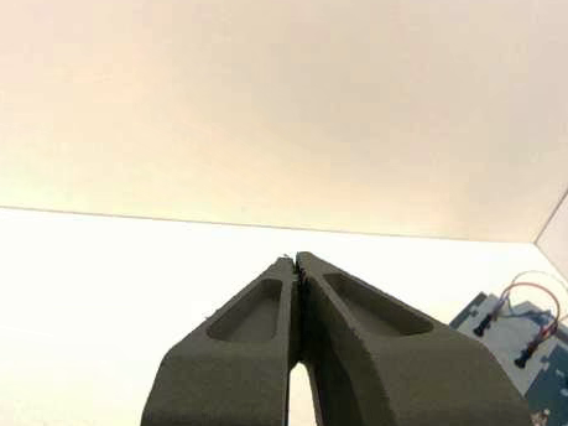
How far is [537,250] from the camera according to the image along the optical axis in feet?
3.449

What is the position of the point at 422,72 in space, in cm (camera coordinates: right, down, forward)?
(20.0, -20.4, 77.5)

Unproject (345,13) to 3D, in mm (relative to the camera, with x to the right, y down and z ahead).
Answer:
(81, -263, 693)

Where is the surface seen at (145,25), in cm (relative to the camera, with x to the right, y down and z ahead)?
(-17.2, -23.2, 64.2)

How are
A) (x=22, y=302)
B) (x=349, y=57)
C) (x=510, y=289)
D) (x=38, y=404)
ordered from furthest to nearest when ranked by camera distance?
1. (x=510, y=289)
2. (x=349, y=57)
3. (x=22, y=302)
4. (x=38, y=404)

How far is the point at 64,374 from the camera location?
1.897ft

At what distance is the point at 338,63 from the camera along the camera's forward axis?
736mm

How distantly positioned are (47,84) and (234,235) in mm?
348

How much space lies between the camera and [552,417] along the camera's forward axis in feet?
2.022

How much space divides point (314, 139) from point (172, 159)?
214 mm

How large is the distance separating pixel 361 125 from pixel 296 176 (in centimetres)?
12.7

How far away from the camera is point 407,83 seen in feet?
2.562

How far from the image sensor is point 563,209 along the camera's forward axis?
101.9 cm

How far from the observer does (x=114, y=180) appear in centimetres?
77.1

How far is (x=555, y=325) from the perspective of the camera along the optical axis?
0.729 m

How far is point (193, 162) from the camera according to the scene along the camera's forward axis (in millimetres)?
783

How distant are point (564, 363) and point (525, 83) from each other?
41.2 centimetres

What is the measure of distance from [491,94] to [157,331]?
0.600 metres

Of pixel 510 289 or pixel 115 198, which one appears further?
pixel 510 289

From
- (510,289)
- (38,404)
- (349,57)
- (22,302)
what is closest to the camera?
(38,404)

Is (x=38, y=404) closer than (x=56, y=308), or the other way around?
(x=38, y=404)

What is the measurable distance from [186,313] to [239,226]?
0.208 metres
